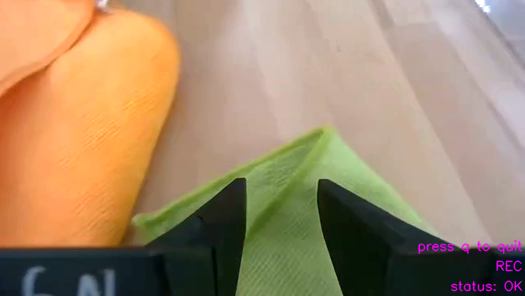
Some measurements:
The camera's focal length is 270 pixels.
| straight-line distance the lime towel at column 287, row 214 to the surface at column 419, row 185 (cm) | 7.3 |
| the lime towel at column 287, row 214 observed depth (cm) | 12.4 |
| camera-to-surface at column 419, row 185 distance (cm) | 13.9 |
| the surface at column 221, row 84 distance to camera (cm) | 15.5 |
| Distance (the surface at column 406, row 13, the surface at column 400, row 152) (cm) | 11.8 |
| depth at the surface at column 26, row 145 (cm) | 10.4 |
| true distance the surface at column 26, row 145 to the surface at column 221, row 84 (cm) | 9.3 |
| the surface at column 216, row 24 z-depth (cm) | 17.5 |
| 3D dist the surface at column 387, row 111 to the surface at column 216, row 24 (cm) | 12.1 |
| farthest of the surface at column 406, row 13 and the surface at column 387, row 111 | surface at column 406, row 13 |
